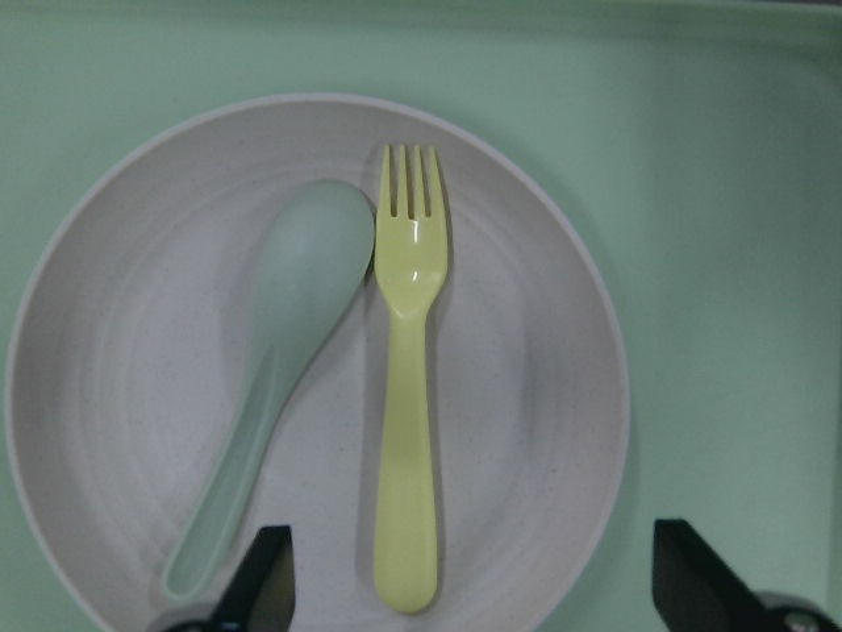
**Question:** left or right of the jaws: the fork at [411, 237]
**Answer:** left

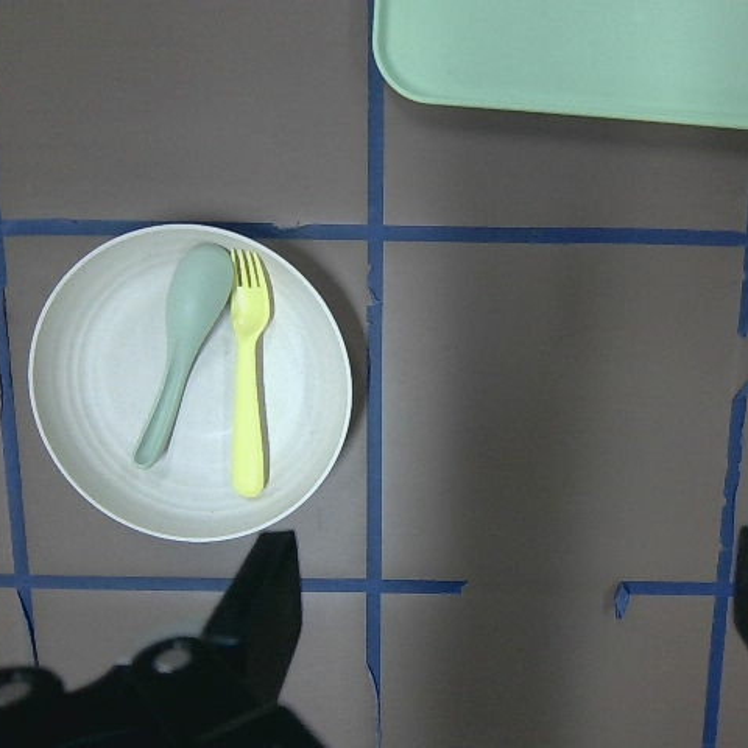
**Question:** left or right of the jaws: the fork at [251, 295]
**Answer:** left

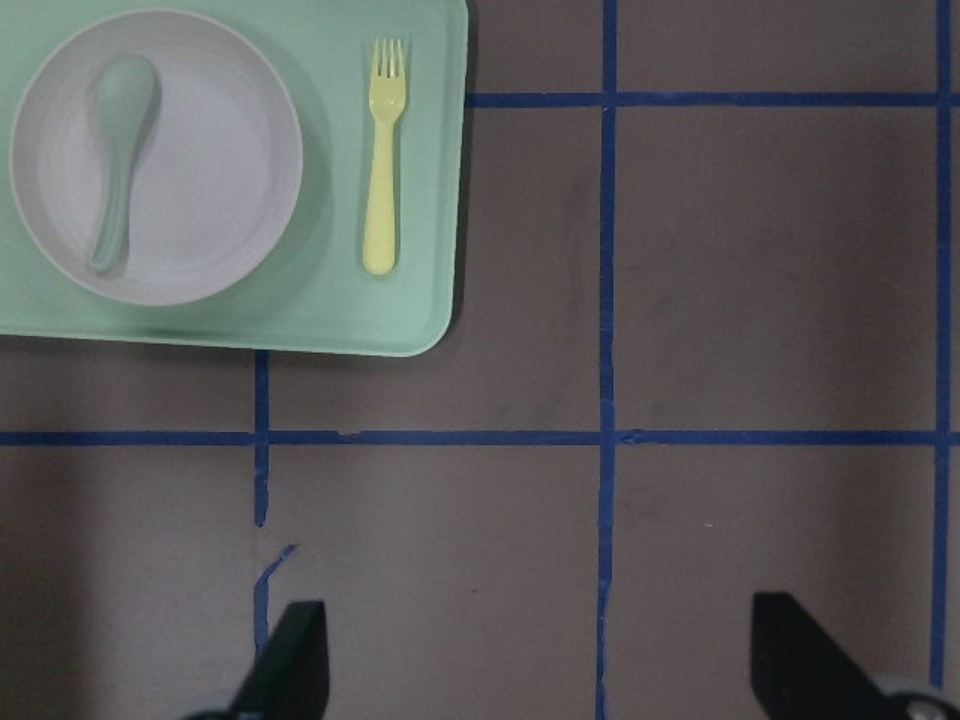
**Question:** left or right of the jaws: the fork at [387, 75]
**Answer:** left

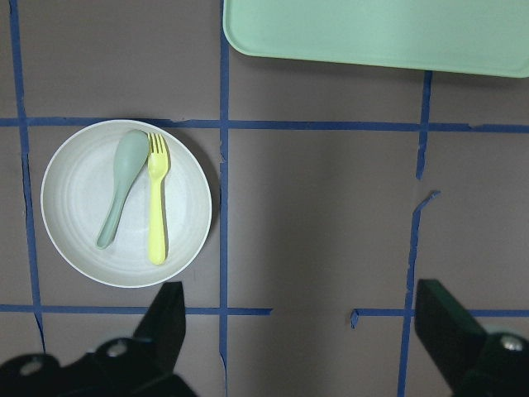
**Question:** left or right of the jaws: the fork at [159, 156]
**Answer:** left

